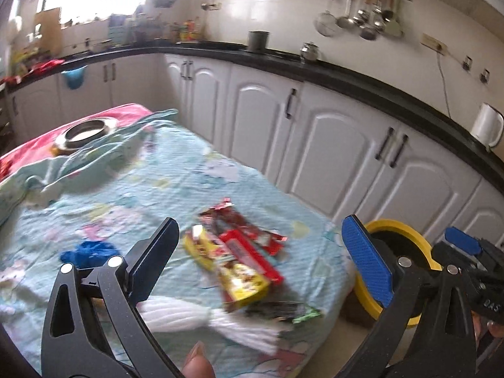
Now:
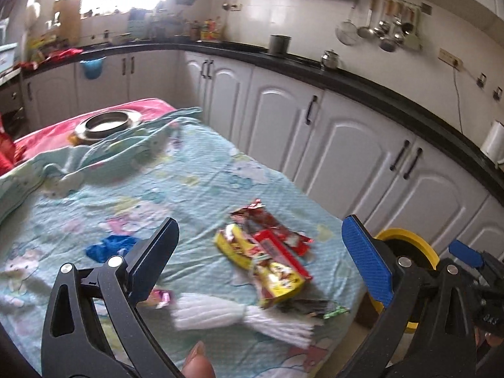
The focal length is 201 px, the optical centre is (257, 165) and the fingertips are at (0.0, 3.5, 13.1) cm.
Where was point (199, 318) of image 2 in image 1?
[161, 321]
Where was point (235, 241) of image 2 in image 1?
[199, 242]
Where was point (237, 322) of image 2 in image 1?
[201, 326]
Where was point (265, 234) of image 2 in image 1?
[232, 234]
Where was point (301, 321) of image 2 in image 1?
[267, 326]
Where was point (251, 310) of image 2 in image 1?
[215, 313]
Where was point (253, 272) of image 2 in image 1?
[217, 274]
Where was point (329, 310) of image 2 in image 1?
[300, 314]
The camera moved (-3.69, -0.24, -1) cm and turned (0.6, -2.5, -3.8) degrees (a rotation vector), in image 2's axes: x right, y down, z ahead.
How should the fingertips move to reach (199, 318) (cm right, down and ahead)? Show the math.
Same point in image 1: (161, 321)
Lens distortion: too large to triangulate
Estimated depth ~ 14.0 cm
Right of the camera ~ -5.5 cm
Down from the camera ~ 14.2 cm
Offset = (right, down, depth) - fingertips = (-5.5, 14.2, 14.0) - (0.0, 3.5, 13.1) = (-5.5, 10.7, 0.9) cm
Is that point where the fingertips would close? no
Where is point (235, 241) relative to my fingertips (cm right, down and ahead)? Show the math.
Same point in image 1: (199, 242)
Lens distortion: too large to triangulate
Estimated depth ~ 22.6 cm
Right of the camera ~ -2.7 cm
Down from the camera ~ 9.0 cm
Offset = (right, down, depth) - fingertips = (-2.7, 9.0, 22.6) - (0.0, 3.5, 13.1) = (-2.7, 5.5, 9.5) cm
Is that point where the fingertips would close? no
